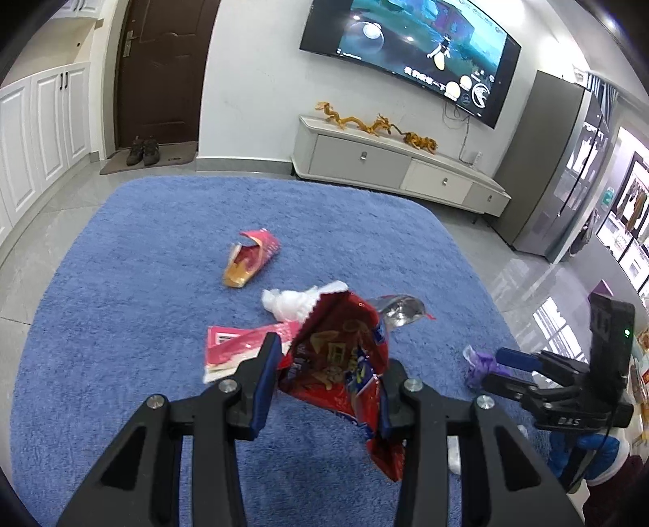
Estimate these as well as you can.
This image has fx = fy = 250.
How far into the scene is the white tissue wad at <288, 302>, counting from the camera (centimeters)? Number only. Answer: 19.7
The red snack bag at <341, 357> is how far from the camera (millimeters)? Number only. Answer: 104
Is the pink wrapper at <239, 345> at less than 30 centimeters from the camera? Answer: Yes
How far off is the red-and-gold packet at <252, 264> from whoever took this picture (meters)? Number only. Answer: 0.229
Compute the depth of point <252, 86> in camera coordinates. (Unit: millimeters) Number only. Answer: 1069
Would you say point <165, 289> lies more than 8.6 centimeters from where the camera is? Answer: Yes
